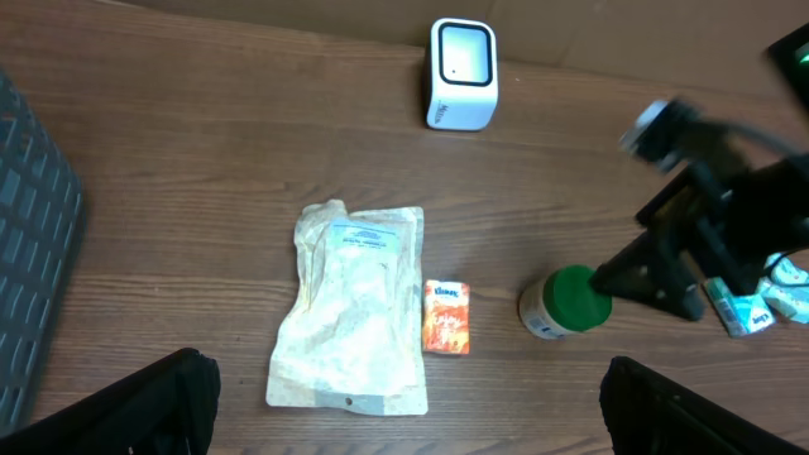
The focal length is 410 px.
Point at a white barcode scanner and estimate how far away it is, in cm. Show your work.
Location: (462, 48)
Edge pixels: (425, 74), (496, 74)
Size in pixels = 496 - 425 = 71 px
Physical size ~ 9.2 cm
Distance from the camera = focal length * physical size / size in pixels = 410 * 9.2 / 71 = 53.1 cm
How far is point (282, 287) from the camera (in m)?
0.44
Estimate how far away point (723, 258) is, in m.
0.26
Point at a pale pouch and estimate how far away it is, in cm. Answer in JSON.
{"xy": [346, 364], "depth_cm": 40.3}
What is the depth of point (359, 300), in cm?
42.3
